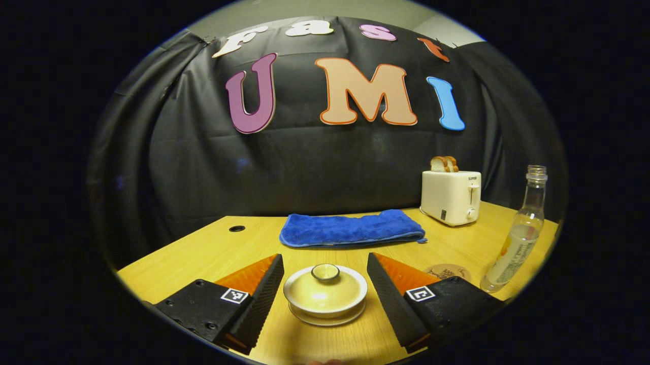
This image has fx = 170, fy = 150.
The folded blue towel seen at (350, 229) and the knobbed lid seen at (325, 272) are 21 centimeters apart.
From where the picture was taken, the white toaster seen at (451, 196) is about 32 centimeters away.
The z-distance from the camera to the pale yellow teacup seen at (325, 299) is 11 centimeters.
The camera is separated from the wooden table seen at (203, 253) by 26 centimeters.
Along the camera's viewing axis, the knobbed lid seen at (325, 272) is 13 centimeters out.
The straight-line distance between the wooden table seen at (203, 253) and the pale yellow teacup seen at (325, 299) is 32 centimeters.
